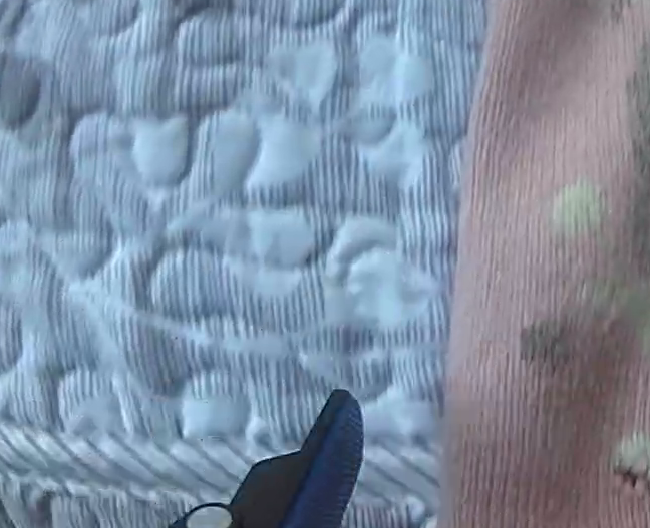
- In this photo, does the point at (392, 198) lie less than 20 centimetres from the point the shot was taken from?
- yes
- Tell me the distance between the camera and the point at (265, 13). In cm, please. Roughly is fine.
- 16 centimetres
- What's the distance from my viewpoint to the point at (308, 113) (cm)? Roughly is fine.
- 16 centimetres
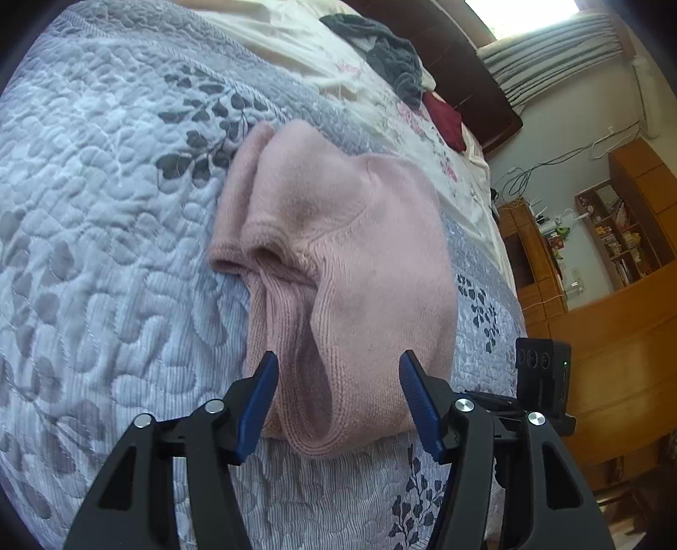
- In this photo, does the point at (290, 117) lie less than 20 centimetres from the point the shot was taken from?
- no
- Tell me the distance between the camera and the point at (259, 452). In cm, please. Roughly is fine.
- 13 centimetres
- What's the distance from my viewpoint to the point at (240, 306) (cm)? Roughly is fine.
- 16 centimetres
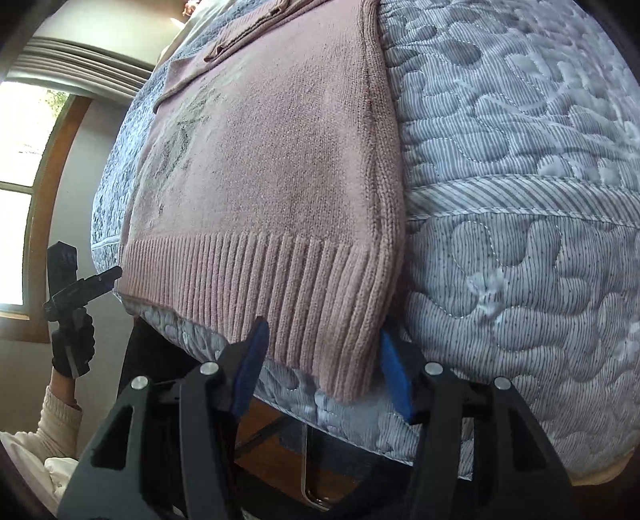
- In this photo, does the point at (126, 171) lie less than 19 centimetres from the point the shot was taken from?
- no
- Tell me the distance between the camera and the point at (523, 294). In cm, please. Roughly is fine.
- 7 centimetres
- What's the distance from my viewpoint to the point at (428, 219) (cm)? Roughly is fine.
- 10 centimetres
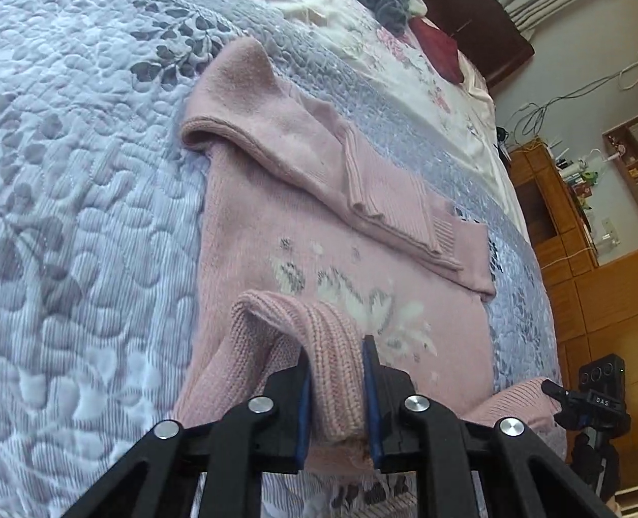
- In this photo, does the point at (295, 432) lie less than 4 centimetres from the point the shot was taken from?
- no
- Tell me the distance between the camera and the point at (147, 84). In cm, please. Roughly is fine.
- 20 centimetres
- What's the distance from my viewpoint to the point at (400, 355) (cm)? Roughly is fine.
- 28 centimetres
